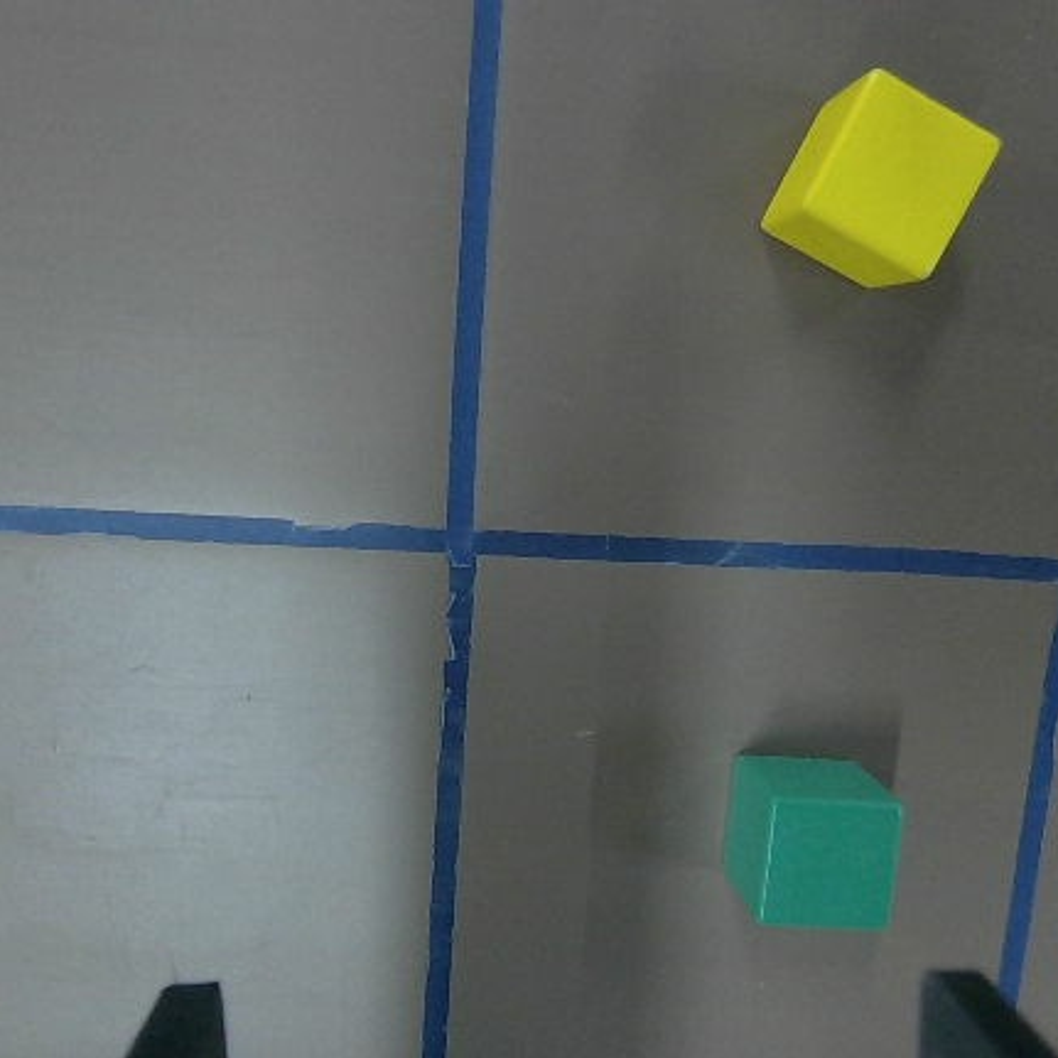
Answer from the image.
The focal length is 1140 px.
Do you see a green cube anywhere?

yep

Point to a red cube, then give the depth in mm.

not in this picture

